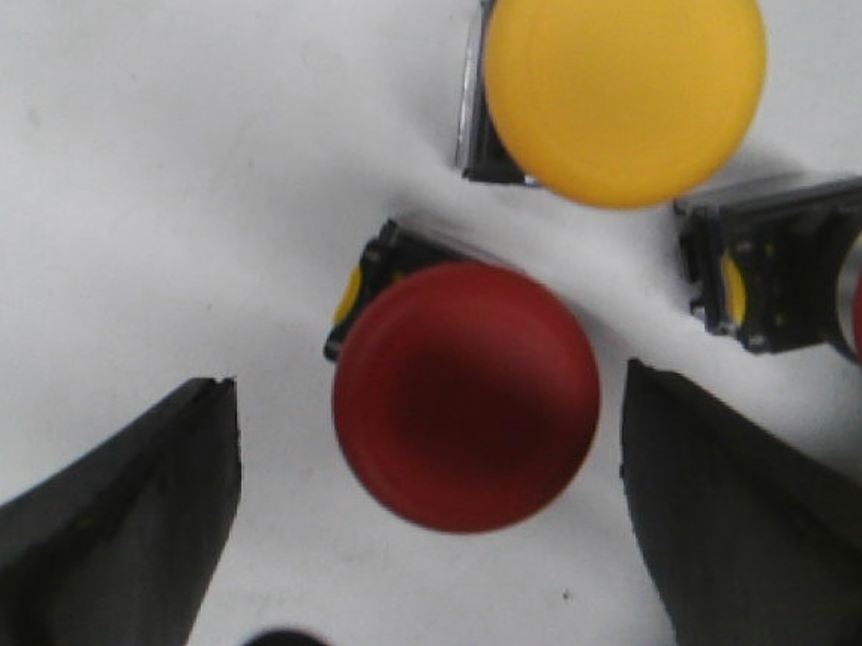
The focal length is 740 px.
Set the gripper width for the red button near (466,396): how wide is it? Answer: 3.8 centimetres
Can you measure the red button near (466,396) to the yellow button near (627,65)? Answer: 5.0 centimetres
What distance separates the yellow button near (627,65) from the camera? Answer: 9.9 centimetres
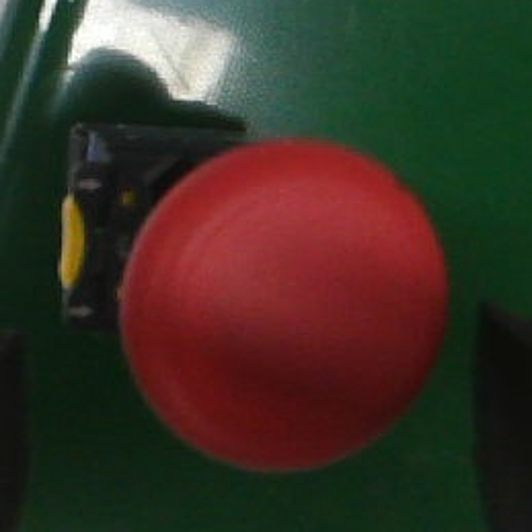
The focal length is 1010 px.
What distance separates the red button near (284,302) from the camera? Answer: 12.0 centimetres
